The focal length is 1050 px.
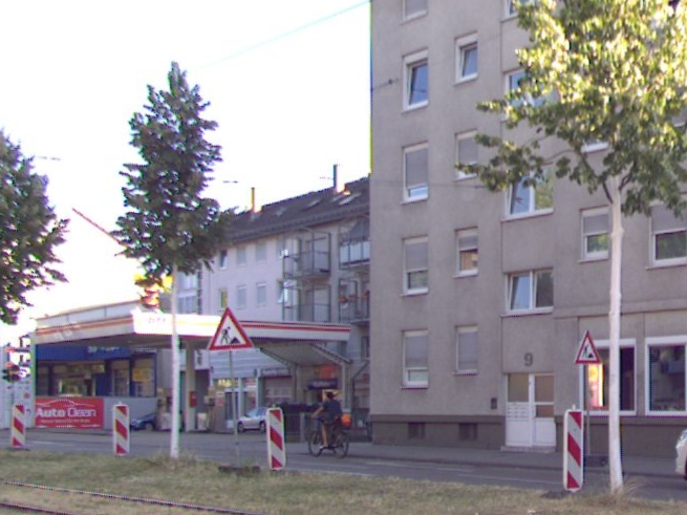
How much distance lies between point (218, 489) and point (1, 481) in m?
5.76

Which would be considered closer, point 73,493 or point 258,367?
point 73,493

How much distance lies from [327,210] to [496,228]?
1493 inches

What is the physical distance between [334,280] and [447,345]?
31.8 m

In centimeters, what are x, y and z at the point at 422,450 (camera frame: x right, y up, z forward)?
(226, -546, 3056)

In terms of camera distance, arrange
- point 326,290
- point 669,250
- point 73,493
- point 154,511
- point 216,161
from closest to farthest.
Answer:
point 154,511
point 73,493
point 216,161
point 669,250
point 326,290

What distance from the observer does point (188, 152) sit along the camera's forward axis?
842 inches

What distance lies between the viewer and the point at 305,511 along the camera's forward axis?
45.2ft

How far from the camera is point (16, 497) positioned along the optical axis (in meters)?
17.0

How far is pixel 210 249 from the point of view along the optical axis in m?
21.5

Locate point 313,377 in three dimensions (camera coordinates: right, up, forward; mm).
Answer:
(-1649, -6801, 62706)

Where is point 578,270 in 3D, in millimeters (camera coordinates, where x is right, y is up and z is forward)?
(5918, -243, 26284)

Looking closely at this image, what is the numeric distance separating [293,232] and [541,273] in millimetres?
37727

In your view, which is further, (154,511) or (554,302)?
(554,302)

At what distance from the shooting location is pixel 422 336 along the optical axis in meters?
31.1

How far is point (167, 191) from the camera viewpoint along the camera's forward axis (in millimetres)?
21408

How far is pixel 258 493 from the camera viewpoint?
53.2ft

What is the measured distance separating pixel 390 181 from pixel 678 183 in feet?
69.7

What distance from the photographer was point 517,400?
28716mm

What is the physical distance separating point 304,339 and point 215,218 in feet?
108

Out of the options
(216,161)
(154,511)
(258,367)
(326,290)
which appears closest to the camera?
(154,511)

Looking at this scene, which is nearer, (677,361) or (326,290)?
(677,361)

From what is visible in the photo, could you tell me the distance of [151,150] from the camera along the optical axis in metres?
21.4
